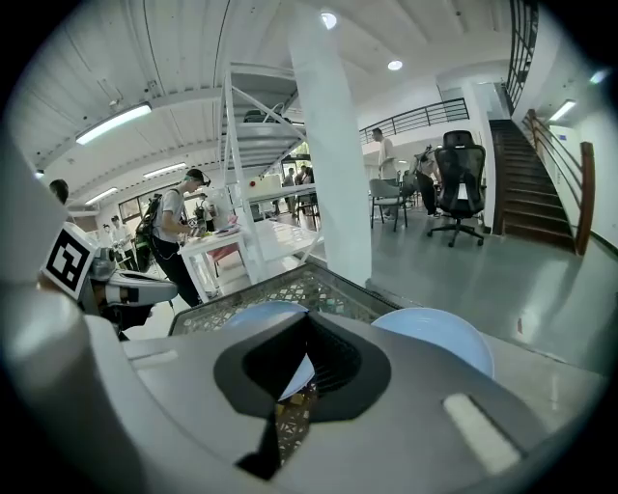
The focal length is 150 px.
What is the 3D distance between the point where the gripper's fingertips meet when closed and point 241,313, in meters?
0.324

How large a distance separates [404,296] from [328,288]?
2.058 ft

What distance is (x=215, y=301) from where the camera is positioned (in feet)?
1.564

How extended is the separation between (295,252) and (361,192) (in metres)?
0.575

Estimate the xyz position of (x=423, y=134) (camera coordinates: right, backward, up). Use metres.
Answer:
(3.933, -3.603, 3.717)

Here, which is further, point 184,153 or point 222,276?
point 184,153

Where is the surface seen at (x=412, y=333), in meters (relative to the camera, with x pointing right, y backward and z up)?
(0.212, -0.235, -0.190)

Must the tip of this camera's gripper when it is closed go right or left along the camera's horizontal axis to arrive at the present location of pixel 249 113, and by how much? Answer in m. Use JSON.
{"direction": "left", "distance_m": 0.432}

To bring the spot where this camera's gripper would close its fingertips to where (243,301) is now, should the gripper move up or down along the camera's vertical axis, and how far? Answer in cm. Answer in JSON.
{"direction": "down", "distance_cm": 16.5}

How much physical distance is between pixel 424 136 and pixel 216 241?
21.257ft

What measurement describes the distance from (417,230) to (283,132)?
6.735 feet

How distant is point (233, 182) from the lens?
212.1 cm

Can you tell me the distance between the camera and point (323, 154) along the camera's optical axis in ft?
2.433

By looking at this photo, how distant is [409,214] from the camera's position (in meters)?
2.695

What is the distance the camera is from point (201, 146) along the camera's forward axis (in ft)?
9.073

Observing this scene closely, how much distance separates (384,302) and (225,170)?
5.757 ft

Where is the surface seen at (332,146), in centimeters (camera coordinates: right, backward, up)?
(12.1, -69.7, 51.2)

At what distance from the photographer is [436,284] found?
2.657 ft

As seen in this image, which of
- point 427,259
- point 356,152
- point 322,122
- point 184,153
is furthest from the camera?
point 184,153

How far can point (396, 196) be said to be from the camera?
70.40 inches

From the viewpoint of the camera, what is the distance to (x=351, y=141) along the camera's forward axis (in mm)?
739

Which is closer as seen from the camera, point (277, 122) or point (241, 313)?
point (241, 313)

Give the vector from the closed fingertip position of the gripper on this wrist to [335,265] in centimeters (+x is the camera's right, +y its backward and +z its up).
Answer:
(18.1, -87.4, -11.4)

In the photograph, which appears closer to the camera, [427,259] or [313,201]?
[427,259]

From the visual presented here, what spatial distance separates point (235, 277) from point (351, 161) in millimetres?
2145

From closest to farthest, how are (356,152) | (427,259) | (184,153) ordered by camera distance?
1. (356,152)
2. (427,259)
3. (184,153)

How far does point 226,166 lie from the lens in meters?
1.231
